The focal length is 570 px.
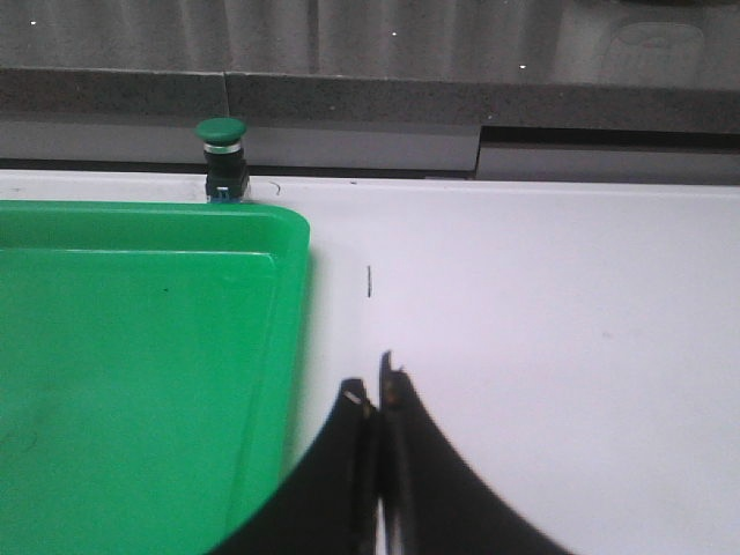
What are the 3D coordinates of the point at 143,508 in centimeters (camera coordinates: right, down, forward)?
(-9.7, 10.6, 25.0)

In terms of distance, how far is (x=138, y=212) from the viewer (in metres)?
0.406

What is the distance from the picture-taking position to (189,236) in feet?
1.353

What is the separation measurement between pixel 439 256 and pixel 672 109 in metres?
0.255

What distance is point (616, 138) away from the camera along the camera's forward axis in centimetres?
52.8

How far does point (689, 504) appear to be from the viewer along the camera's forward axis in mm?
263

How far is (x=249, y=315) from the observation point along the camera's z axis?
36.0cm

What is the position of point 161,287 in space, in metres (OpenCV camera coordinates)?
(-0.136, 0.015, 0.379)

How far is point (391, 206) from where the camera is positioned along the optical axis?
1.611 ft

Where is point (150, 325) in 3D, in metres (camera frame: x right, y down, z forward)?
(-0.131, 0.037, 0.347)

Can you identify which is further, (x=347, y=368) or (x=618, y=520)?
(x=347, y=368)

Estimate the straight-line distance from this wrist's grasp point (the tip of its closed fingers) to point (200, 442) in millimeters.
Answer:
190

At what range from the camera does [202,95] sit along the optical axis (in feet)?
1.592

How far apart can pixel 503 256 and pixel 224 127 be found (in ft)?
0.759

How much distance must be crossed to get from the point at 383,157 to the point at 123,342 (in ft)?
0.969

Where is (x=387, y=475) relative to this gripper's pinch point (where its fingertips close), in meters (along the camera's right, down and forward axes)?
(0.000, 0.002, -0.025)

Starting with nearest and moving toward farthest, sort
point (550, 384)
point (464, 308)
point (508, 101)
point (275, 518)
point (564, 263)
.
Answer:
point (275, 518)
point (550, 384)
point (464, 308)
point (564, 263)
point (508, 101)

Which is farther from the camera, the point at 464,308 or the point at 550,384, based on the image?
the point at 464,308

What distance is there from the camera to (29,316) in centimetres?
35.0

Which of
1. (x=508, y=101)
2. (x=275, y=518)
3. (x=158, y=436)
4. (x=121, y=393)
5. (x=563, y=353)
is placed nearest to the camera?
(x=275, y=518)

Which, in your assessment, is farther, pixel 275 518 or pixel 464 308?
pixel 464 308

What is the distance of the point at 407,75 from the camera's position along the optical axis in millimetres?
494

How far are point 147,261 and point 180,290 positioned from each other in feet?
0.150

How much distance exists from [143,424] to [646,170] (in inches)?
19.13

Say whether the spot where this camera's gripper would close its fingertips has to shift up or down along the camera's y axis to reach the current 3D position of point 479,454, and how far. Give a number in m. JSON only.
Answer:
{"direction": "down", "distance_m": 0.062}

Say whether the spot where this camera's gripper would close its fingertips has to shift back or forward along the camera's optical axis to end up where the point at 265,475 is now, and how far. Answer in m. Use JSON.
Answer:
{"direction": "forward", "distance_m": 0.118}

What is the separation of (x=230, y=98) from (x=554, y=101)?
278 mm
